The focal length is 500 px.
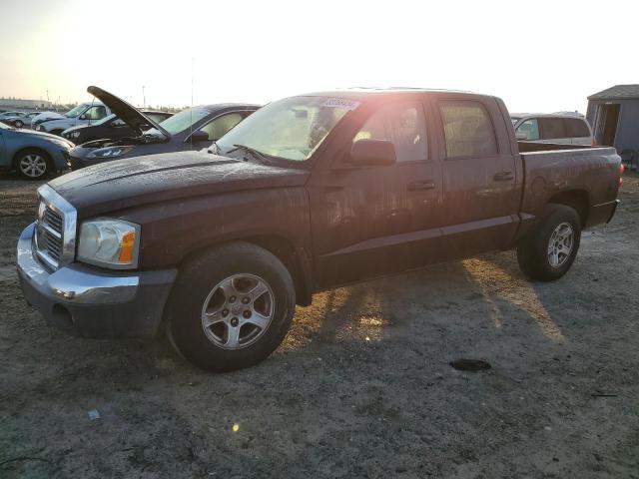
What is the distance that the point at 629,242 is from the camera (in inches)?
280

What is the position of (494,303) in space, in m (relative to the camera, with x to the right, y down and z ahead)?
(1.63, 0.60, 4.66)

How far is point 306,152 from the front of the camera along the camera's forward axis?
3.58m

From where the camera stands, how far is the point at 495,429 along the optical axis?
2773mm

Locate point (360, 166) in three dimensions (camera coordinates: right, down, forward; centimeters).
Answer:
(29, -52, 354)

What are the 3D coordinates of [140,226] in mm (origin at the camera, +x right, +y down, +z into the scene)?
(-994, -75, 2775)

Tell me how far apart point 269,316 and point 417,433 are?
1.18 metres

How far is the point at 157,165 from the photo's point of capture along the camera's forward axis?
11.8ft

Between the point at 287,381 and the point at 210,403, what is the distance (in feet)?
1.68

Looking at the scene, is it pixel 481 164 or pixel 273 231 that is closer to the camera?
pixel 273 231

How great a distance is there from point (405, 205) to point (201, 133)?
14.6 feet

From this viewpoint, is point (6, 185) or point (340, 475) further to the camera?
point (6, 185)

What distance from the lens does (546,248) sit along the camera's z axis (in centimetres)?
500

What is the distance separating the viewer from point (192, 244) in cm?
293

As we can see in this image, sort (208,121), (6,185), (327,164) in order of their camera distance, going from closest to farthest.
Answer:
(327,164), (208,121), (6,185)

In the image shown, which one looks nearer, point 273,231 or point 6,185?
point 273,231

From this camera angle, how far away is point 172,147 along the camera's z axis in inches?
294

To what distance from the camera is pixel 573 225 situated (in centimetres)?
518

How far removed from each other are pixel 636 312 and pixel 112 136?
35.3 ft

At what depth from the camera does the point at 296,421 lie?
2.80 meters

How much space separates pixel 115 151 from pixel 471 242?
5.56 metres

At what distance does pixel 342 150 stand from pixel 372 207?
0.47 m

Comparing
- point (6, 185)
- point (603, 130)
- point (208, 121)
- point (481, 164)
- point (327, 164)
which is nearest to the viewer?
point (327, 164)
